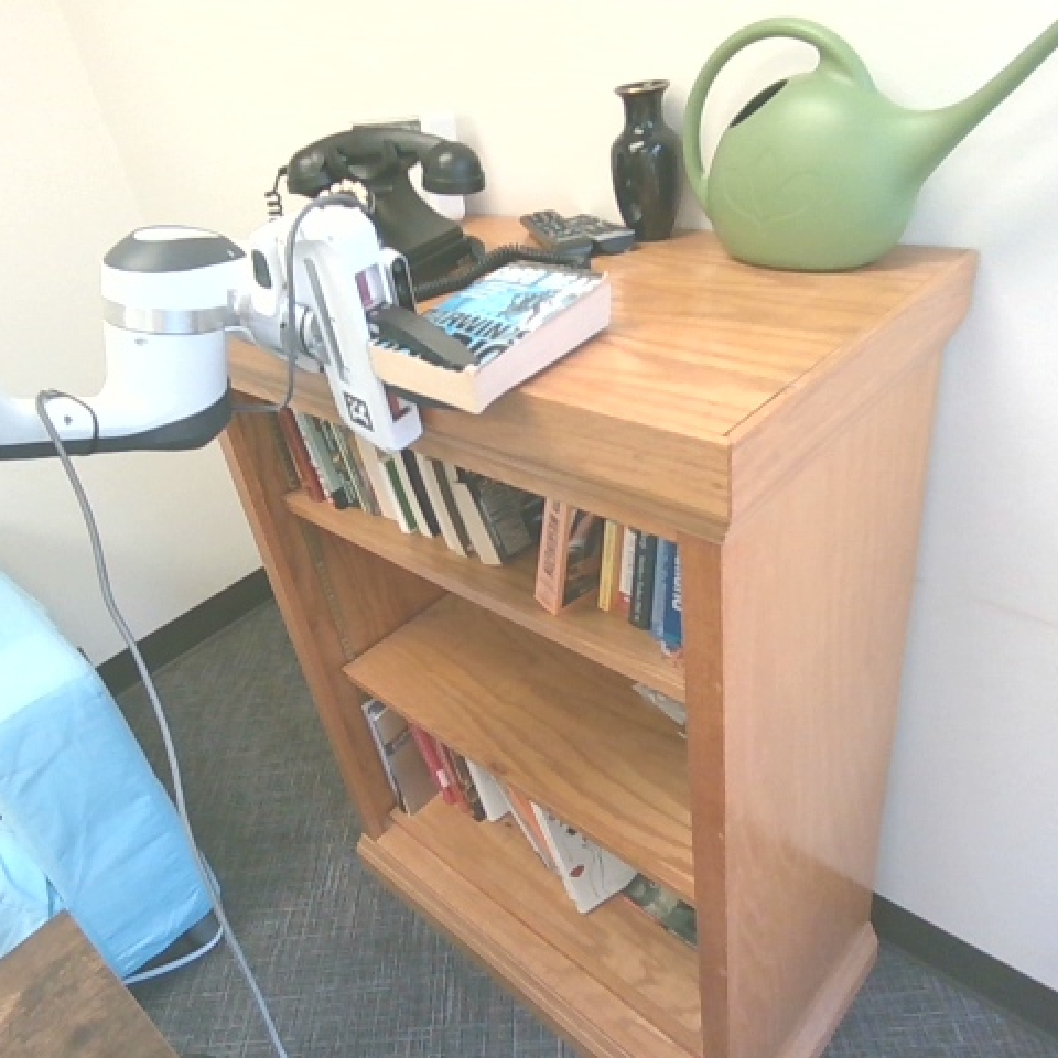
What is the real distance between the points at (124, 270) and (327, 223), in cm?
17.0
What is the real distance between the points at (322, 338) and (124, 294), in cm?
15.1
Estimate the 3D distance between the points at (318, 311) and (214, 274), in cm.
8.9
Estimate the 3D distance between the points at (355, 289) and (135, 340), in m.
0.188
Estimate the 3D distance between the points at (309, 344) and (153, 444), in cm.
15.2
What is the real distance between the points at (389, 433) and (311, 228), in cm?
17.4
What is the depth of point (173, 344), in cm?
68.8
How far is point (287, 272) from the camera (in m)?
0.663
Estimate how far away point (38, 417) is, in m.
0.628
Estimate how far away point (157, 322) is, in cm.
67.7
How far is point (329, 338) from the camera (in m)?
0.703
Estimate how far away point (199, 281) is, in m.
0.681
